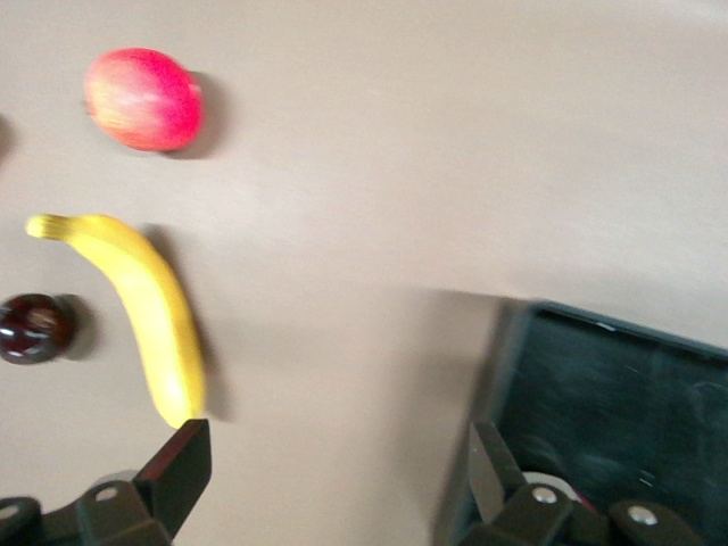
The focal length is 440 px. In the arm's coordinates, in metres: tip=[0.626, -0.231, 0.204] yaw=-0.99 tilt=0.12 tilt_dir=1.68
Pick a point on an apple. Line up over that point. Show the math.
Apple: pixel (142, 99)
Where the gripper would land: (382, 342)
Error right in the image: about -0.163 m
Error up in the image: about 0.187 m
Image right, in the arm's axes = (cos(yaw), sin(yaw)) = (cos(-0.99), sin(-0.99)) = (0.549, -0.836)
Image up, in the arm's axes = (-sin(yaw), cos(yaw)) = (0.836, 0.549)
Move = error right * image right + error up * image up = -0.163 * (0.549, -0.836) + 0.187 * (0.836, 0.549) = (0.067, 0.239) m
Goal = tip + move = (0.626, -0.231) + (0.067, 0.239) = (0.693, 0.008) m
Distance to move = sqrt(0.067^2 + 0.239^2) = 0.248 m
Lined up already (within 0.02 m)? 0.248 >= 0.02, so no
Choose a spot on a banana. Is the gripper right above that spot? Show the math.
Banana: pixel (145, 283)
Where the gripper would land: (382, 342)
Error right in the image: about -0.188 m
Error up in the image: about 0.054 m
Image right, in the arm's axes = (cos(yaw), sin(yaw)) = (cos(-0.99), sin(-0.99)) = (0.549, -0.836)
Image up, in the arm's axes = (-sin(yaw), cos(yaw)) = (0.836, 0.549)
Move = error right * image right + error up * image up = -0.188 * (0.549, -0.836) + 0.054 * (0.836, 0.549) = (-0.058, 0.187) m
Goal = tip + move = (0.626, -0.231) + (-0.058, 0.187) = (0.568, -0.044) m
Distance to move = sqrt((-0.058)^2 + 0.187^2) = 0.196 m
Lined up (within 0.02 m)? 0.196 >= 0.02, so no
